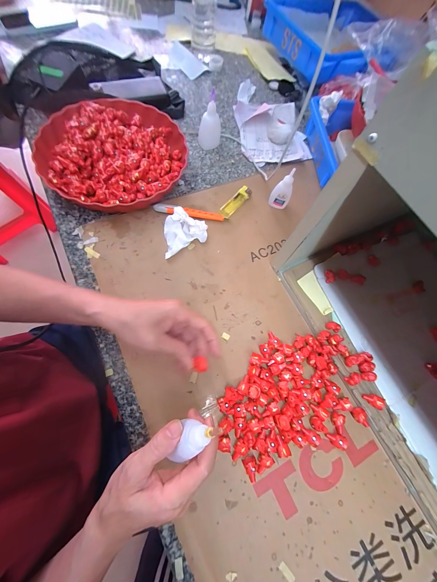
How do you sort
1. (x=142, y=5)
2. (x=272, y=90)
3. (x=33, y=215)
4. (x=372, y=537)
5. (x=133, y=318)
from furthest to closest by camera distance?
(x=33, y=215) > (x=142, y=5) > (x=272, y=90) > (x=372, y=537) > (x=133, y=318)

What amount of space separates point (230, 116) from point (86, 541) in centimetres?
71.9

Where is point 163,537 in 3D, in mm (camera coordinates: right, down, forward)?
(-63, 283, 257)

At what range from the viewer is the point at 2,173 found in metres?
0.827

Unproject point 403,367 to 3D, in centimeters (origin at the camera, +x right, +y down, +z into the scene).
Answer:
(27.8, 11.6, 33.7)

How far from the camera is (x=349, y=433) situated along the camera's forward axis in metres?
0.306

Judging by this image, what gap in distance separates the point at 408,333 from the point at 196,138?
540mm

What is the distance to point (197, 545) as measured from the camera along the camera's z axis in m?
0.252

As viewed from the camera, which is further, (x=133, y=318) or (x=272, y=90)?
(x=272, y=90)

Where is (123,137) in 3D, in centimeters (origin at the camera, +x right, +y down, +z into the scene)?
(-16.6, -26.9, 39.1)

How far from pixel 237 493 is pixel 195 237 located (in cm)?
35.6

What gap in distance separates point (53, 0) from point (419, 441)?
1.267 m

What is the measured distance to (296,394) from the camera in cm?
31.1

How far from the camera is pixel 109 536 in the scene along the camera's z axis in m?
0.196

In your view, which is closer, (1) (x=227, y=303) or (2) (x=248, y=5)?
(1) (x=227, y=303)

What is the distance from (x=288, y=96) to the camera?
55.7 centimetres

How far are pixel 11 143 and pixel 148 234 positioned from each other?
2.854ft

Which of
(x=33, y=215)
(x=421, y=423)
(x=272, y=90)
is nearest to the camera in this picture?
(x=421, y=423)

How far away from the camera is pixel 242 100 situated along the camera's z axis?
52.8cm

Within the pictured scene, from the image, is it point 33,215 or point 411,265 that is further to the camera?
point 33,215

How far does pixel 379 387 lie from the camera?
1.042ft

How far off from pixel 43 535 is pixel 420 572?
17.77 inches

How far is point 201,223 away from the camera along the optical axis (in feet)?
1.227
